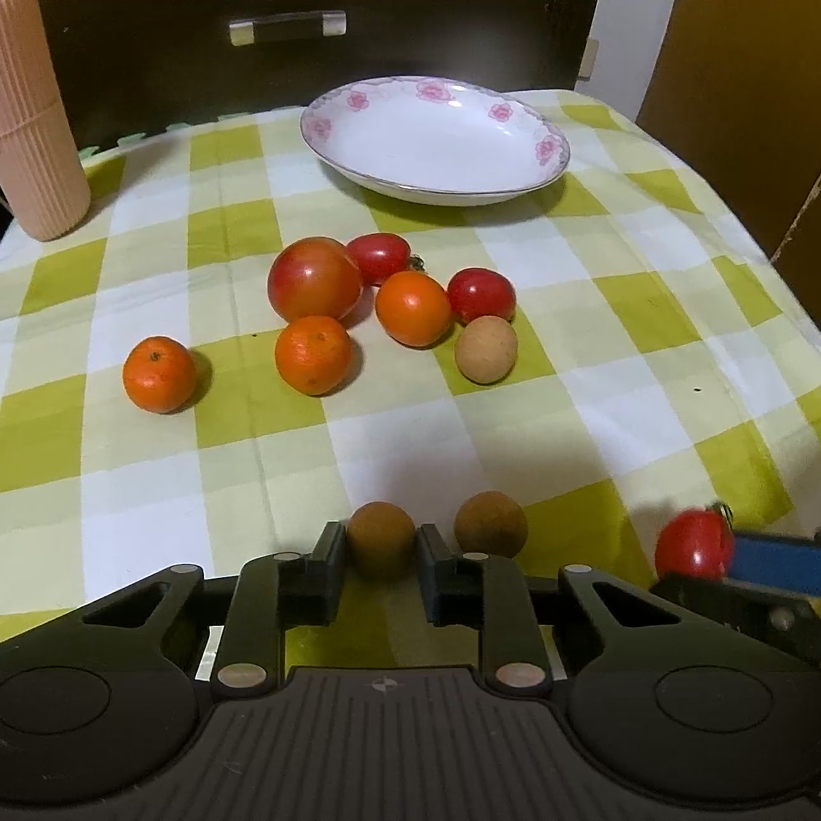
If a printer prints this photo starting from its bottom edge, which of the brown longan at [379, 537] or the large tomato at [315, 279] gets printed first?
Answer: the brown longan
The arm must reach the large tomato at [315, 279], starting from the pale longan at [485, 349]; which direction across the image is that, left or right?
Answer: left
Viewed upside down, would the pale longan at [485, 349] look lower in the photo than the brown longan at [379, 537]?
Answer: yes
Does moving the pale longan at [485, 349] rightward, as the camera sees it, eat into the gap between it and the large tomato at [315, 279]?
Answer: no
